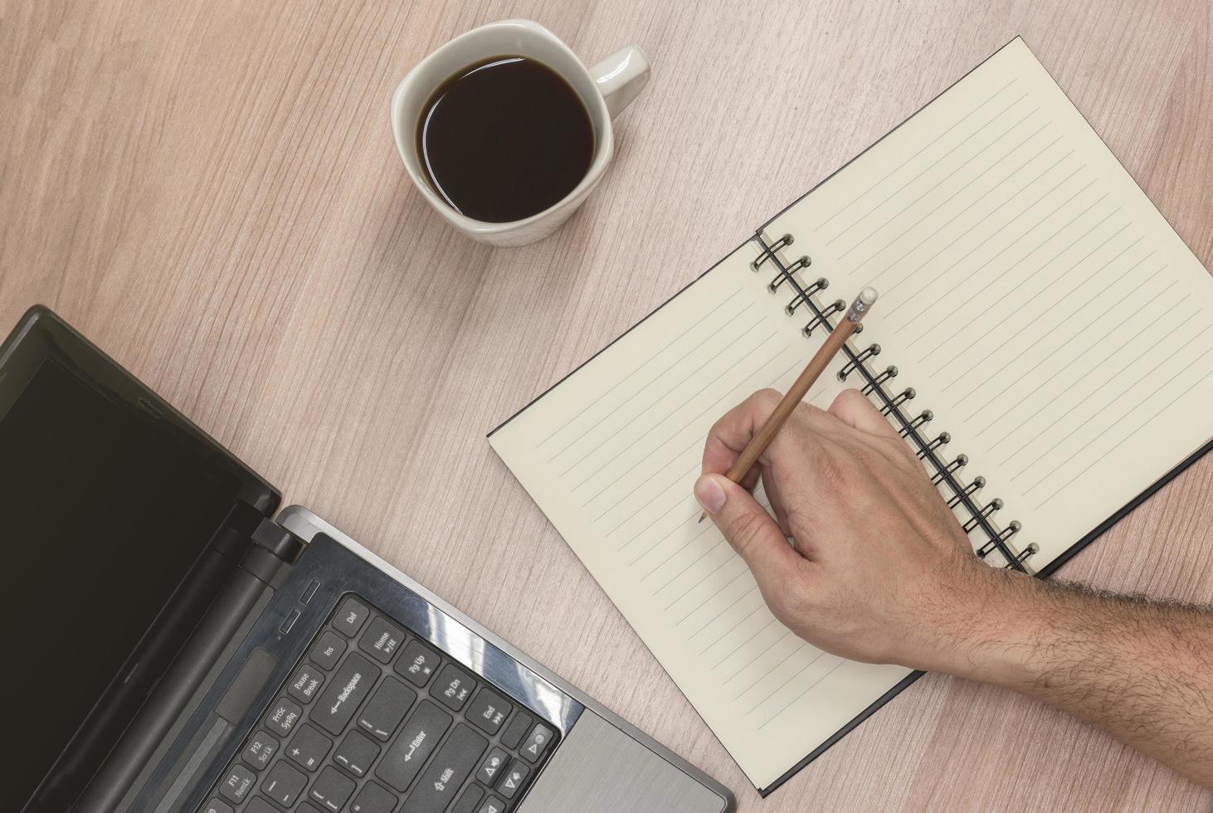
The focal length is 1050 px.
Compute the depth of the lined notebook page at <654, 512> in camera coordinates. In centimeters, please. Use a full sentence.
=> The camera sees the lined notebook page at <654, 512> at a depth of 49.0 cm.
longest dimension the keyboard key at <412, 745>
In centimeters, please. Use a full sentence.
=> The real-world length of the keyboard key at <412, 745> comes to approximately 3.9 cm.
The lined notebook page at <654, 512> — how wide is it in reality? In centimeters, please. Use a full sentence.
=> The lined notebook page at <654, 512> has a width of 14.6 cm.
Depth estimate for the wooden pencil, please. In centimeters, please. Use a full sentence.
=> The range from the camera to the wooden pencil is 43.8 cm.
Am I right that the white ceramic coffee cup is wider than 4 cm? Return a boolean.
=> True
